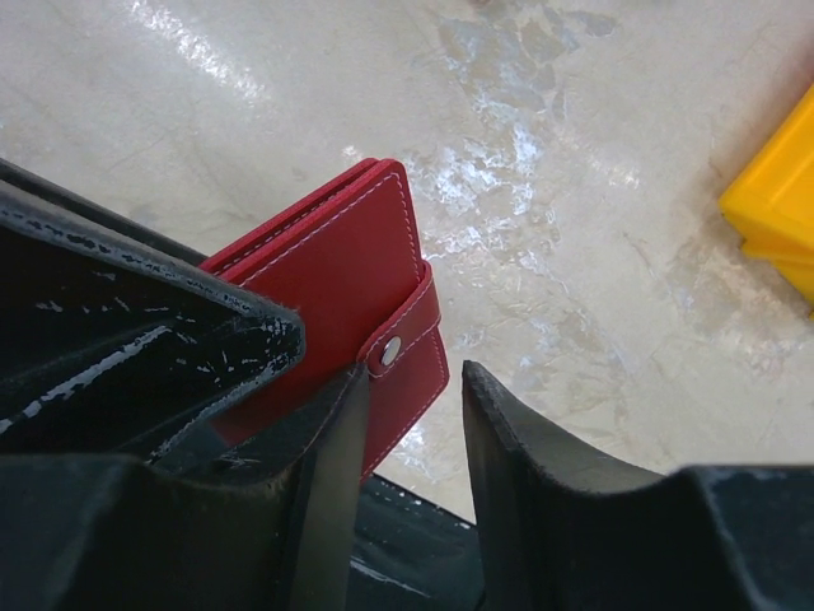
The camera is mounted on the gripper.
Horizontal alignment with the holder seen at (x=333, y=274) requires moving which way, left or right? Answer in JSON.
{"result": "left"}
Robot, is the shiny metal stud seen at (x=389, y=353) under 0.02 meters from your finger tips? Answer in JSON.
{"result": true}
